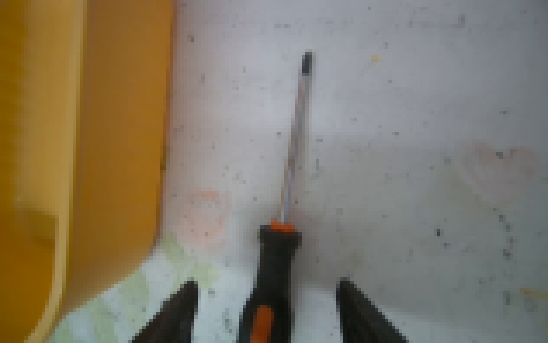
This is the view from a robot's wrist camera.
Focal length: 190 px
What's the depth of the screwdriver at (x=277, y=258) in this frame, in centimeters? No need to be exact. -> 11 centimetres
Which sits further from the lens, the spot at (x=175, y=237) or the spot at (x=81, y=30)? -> The spot at (x=175, y=237)
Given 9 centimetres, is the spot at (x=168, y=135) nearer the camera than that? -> No
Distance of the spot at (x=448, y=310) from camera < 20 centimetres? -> Yes
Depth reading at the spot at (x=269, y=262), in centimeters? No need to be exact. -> 11 centimetres
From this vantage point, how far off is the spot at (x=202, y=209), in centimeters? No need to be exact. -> 13 centimetres
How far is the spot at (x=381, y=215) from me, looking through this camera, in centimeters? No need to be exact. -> 11 centimetres
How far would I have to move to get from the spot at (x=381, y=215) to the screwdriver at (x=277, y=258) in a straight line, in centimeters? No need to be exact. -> 7 centimetres
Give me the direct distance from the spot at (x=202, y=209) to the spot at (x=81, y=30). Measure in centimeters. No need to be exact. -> 10 centimetres
